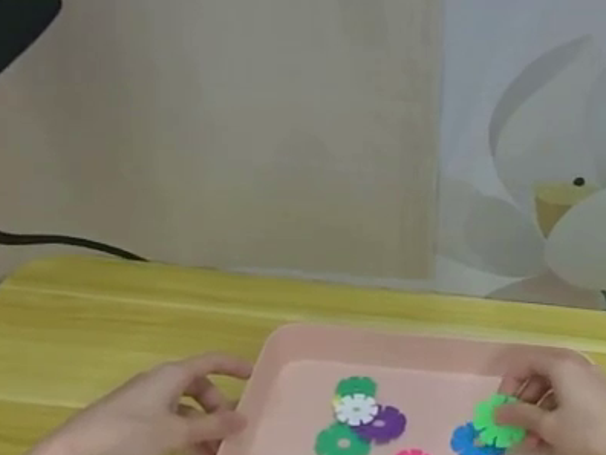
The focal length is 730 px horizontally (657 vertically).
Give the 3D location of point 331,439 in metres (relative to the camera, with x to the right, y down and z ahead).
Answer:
(0.023, 0.176, 0.559)

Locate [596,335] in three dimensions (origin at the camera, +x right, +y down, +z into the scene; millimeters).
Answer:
(269, 112, 637)

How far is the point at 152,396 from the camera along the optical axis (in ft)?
1.57

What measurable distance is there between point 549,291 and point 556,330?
0.05 metres

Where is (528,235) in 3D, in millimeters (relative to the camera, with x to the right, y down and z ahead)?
(204, 9, 641)

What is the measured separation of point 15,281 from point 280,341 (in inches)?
10.58

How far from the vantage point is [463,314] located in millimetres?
657

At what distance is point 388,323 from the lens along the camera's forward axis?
0.65 metres

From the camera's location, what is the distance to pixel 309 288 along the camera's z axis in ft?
2.35

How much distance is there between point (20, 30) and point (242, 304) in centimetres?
30.0

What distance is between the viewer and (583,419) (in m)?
0.45

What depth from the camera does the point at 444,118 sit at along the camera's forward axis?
1.923 ft

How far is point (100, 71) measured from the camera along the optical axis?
629 mm

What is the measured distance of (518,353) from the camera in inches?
23.81

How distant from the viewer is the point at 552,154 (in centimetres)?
58.4
